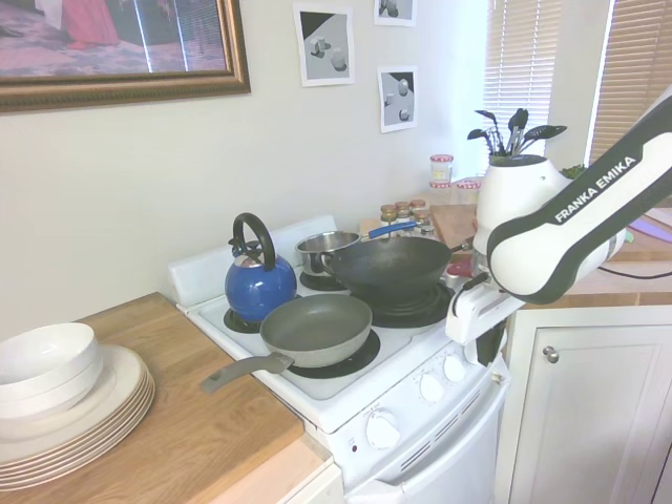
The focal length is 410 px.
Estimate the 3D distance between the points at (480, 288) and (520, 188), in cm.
15.3
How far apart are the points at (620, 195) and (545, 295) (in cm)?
12.4
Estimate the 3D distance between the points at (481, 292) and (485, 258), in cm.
4.8
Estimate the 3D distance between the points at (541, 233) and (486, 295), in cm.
18.1
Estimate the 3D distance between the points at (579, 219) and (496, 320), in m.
0.271
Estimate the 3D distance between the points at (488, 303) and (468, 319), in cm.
4.8
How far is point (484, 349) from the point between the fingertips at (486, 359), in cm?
3.6
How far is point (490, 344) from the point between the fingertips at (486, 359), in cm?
5.0
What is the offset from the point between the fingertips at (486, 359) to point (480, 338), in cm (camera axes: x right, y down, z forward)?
-2.1, -4.2, -2.9
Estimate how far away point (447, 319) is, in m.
0.596
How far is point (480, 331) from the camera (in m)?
0.604
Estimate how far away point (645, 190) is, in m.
0.346
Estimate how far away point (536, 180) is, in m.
0.504
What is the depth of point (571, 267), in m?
0.408
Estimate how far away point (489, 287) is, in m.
0.589
